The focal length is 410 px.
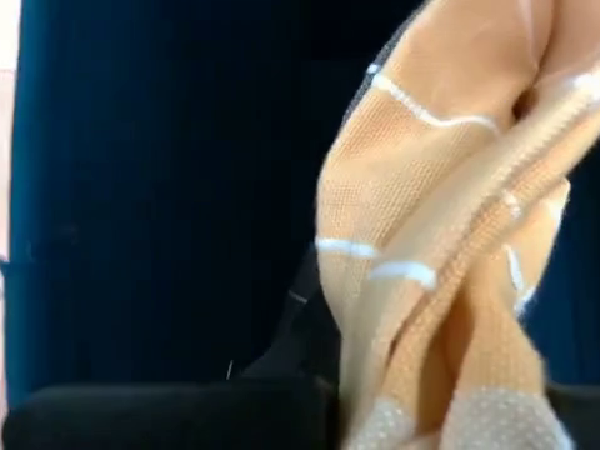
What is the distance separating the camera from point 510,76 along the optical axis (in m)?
0.083

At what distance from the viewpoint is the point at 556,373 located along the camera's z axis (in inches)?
10.35

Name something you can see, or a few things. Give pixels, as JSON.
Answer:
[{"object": "orange cloth", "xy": [450, 383]}]

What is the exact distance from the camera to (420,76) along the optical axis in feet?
0.267

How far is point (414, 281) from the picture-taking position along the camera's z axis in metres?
0.069

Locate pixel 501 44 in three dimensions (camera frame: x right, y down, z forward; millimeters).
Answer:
(43, -38, 82)

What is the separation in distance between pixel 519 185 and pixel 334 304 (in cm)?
4.2

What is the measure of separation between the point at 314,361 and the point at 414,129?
0.050 metres

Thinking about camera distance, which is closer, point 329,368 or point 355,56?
point 329,368

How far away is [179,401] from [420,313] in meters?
0.045

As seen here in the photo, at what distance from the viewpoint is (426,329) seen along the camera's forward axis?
0.066m

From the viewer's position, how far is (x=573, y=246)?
27.6cm

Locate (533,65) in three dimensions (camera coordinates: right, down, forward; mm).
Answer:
(50, -34, 83)

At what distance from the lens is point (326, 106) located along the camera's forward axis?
28.6 centimetres

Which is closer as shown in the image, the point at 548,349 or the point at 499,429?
the point at 499,429

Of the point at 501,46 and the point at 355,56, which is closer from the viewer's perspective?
the point at 501,46

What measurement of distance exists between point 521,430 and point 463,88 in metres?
0.066

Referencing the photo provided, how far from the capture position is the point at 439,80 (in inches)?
3.23
